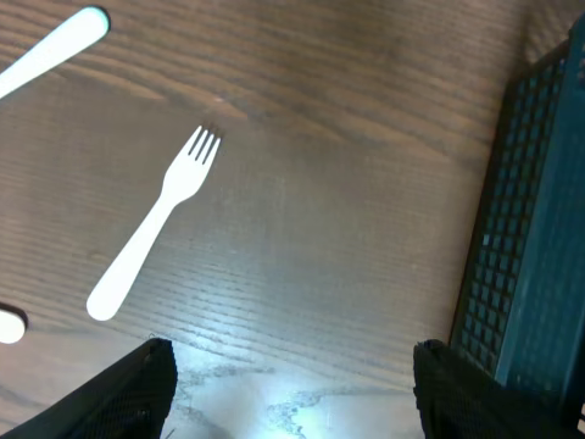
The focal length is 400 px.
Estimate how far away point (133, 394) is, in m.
0.076
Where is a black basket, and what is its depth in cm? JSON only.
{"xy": [563, 329], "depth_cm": 30.8}
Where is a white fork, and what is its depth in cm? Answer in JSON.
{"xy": [187, 171], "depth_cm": 29.1}
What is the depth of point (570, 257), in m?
0.304
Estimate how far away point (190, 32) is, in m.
0.289
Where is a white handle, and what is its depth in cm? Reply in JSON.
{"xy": [111, 290], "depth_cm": 29.4}
